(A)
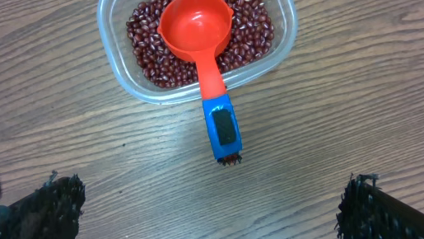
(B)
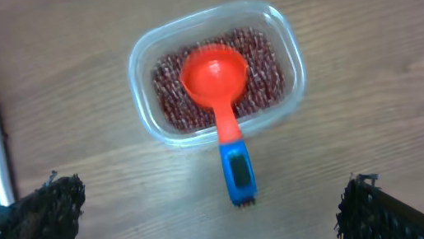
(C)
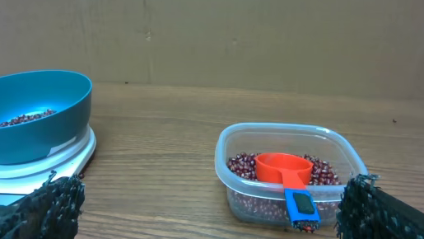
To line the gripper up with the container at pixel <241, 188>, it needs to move 0.024 metres right.
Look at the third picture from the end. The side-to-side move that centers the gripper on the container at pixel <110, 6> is 0.088 metres left.
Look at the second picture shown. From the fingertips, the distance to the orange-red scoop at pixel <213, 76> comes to 0.197 metres.
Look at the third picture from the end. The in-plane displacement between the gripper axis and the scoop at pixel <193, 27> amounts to 0.022 metres left and 0.024 metres up.
